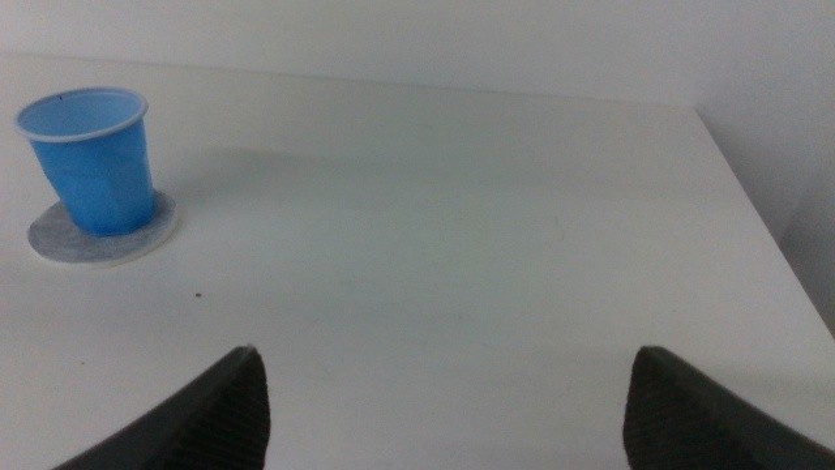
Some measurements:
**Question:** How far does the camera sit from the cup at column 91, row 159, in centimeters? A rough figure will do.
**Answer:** 34 centimeters

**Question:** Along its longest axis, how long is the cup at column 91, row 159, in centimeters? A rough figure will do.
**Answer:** 9 centimeters

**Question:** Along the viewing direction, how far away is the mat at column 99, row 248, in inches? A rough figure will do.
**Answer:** 15 inches

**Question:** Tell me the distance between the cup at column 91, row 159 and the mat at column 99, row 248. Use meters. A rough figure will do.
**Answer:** 0.06 meters

